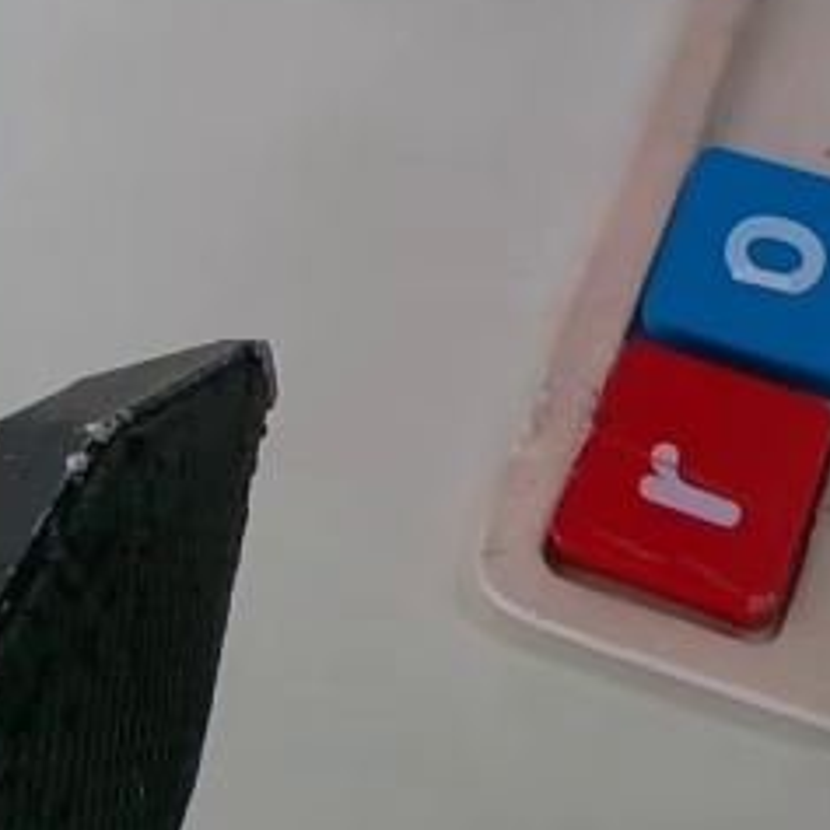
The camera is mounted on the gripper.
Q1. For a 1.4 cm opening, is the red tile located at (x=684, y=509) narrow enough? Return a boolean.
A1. false

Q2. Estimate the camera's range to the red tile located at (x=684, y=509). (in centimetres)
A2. around 17.7 cm

